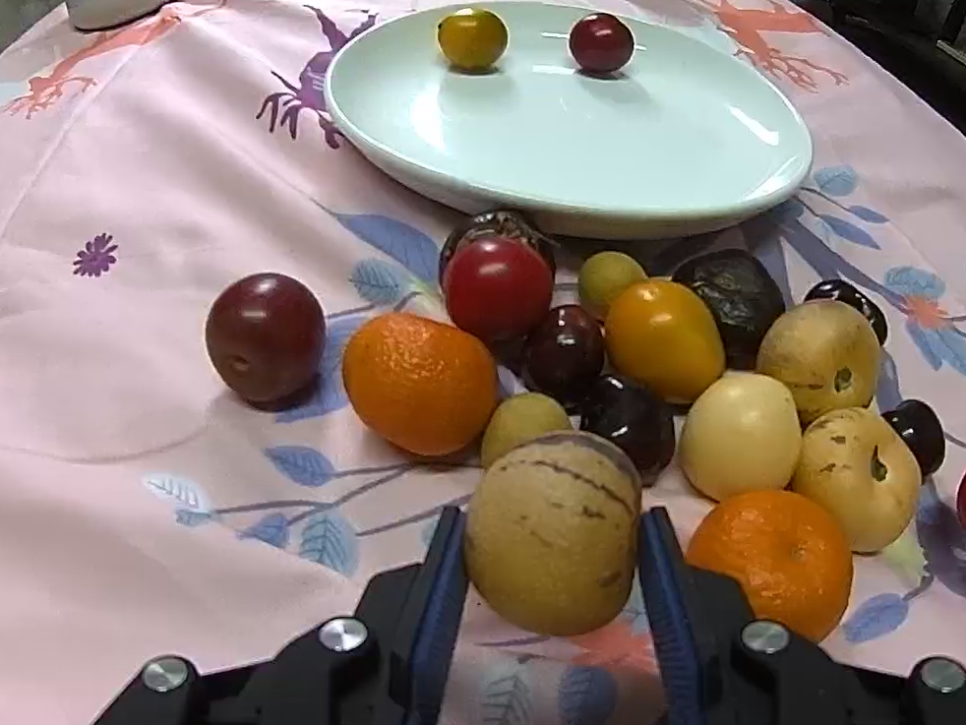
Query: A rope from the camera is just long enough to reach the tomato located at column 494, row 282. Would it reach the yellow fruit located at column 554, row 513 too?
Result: Yes
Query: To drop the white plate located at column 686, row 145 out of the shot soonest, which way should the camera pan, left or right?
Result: Left
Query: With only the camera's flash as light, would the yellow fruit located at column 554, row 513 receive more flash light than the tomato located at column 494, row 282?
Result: Yes
